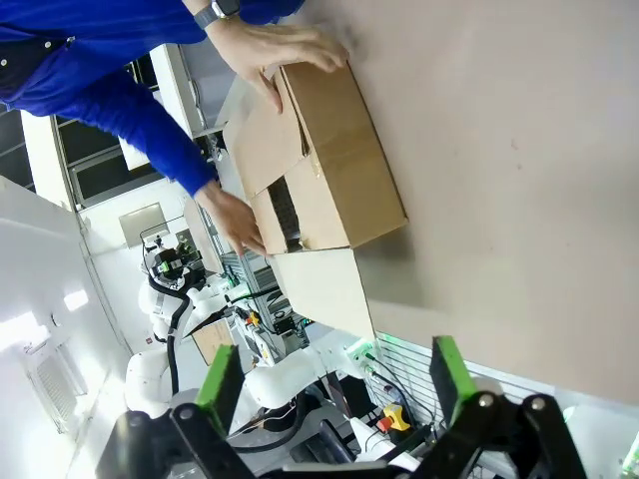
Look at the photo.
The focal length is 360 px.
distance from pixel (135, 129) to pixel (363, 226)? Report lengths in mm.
491mm
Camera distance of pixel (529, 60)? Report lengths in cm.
24.7cm
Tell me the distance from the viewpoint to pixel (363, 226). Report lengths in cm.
45.3cm
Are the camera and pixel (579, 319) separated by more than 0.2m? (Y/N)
Y
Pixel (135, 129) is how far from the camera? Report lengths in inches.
24.2in
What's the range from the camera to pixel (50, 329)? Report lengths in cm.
275.2cm
